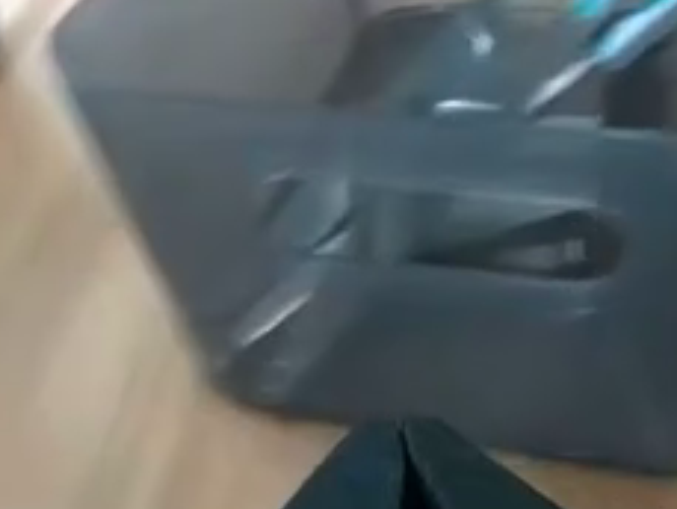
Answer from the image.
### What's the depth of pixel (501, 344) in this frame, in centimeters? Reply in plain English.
The camera is separated from pixel (501, 344) by 17.1 centimeters.

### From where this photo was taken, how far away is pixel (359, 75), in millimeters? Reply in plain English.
The camera is separated from pixel (359, 75) by 299 millimeters.

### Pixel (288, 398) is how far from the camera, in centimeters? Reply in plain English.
Seen from the camera, pixel (288, 398) lies at a depth of 19.8 centimeters.

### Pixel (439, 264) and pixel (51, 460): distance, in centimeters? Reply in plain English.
Measured in 3D, the distance from pixel (439, 264) to pixel (51, 460) is 9.6 centimeters.

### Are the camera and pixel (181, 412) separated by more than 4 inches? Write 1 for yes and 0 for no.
1

